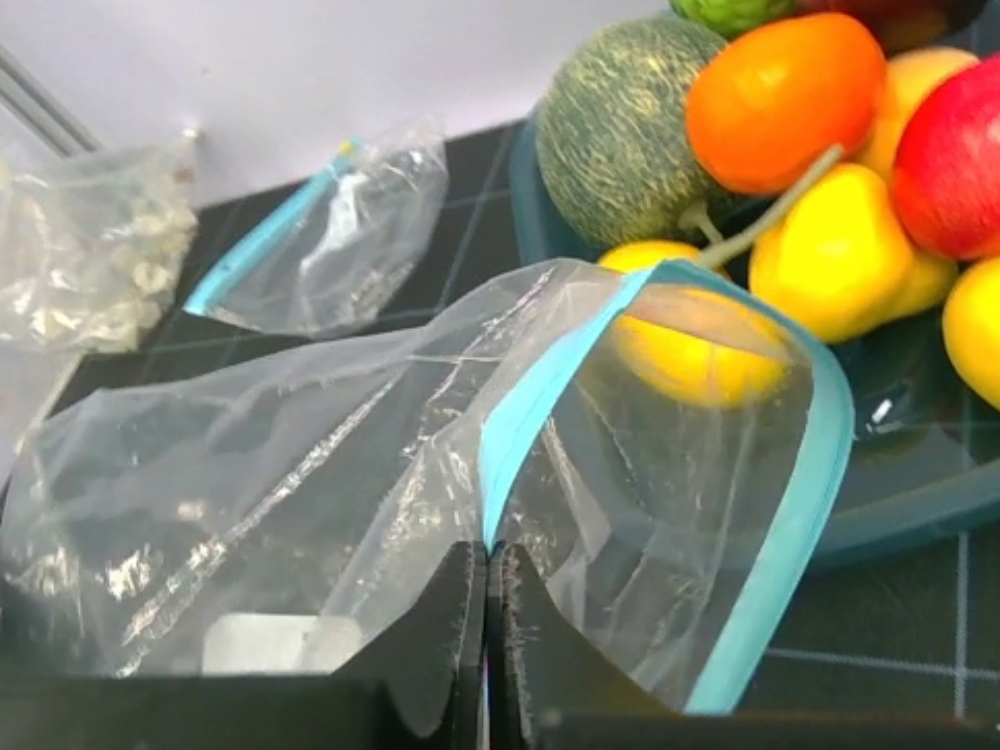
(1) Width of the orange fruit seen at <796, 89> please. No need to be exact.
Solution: 2 inches
